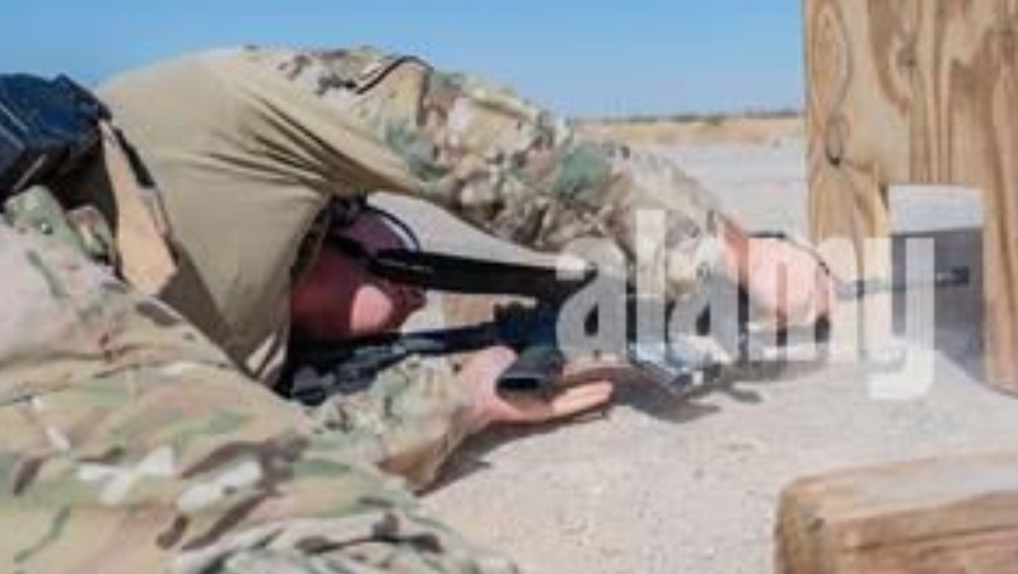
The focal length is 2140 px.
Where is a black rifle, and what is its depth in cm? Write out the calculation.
Position in the image: (505, 330)
Edge pixels: (292, 351), (715, 355)
Span in pixels = √((715 - 292)² + (355 - 351)²) = 423 px
Physical span ≈ 54.0 cm
Distance = focal length × physical span / span in pixels = 2140 × 54.0 / 423 = 273.2 cm
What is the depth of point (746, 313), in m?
2.858
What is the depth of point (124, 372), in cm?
195.4
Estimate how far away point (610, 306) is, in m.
2.819
